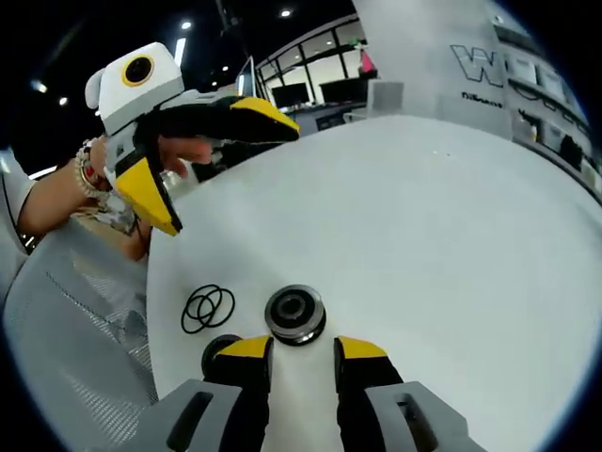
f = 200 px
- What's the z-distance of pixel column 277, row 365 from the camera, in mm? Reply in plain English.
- Pixel column 277, row 365 lies at roughly 116 mm from the camera.
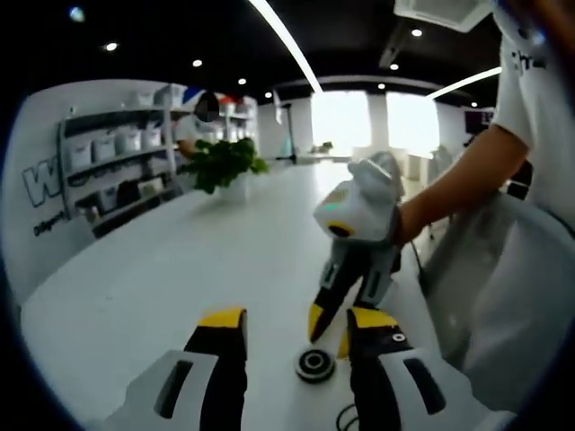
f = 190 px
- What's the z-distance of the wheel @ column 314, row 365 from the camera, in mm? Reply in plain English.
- The wheel @ column 314, row 365 lies at roughly 152 mm from the camera.
